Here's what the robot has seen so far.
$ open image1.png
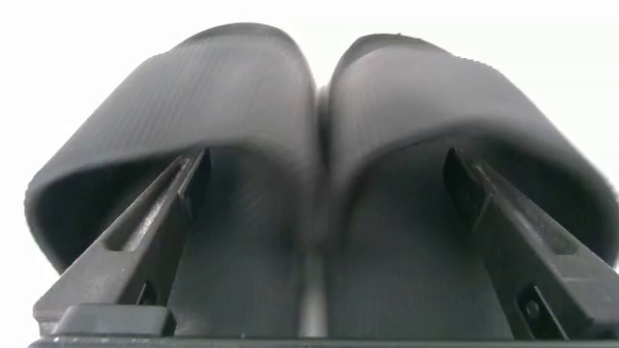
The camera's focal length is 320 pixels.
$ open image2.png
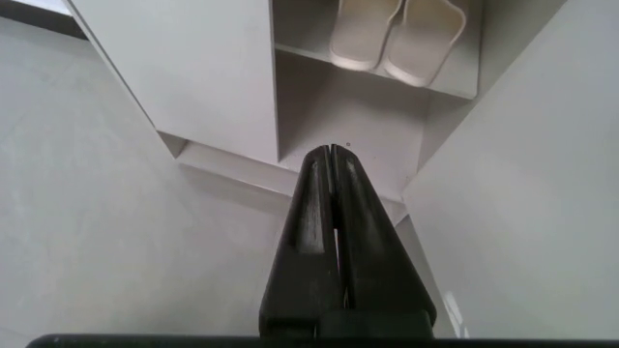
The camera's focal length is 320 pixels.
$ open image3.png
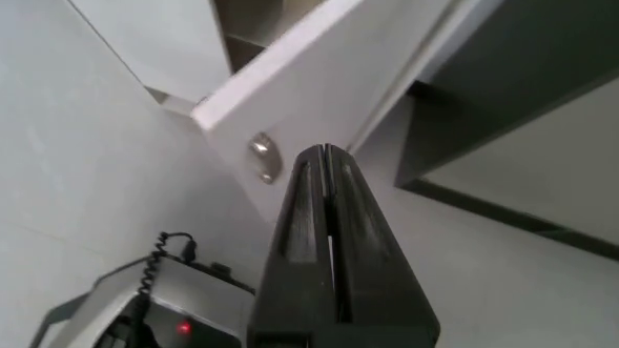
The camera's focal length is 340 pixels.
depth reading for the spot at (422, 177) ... 82 centimeters
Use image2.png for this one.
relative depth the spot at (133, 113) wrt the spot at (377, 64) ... 37 centimeters
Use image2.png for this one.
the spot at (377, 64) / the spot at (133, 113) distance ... 66 centimeters
